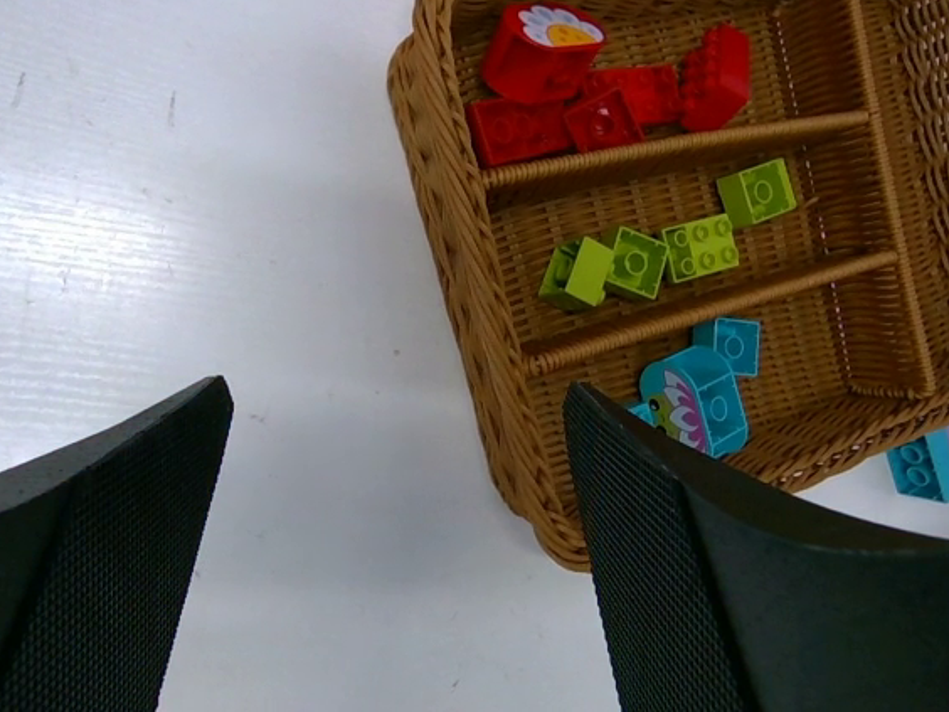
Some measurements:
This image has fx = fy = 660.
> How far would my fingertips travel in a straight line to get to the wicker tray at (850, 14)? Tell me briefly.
Around 38.6 cm, I'd say.
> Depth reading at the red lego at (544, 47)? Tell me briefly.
Close to 30.8 cm.
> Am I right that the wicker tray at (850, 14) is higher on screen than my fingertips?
Yes.
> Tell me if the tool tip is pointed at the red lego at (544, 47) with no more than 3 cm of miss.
no
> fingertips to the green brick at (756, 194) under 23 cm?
no
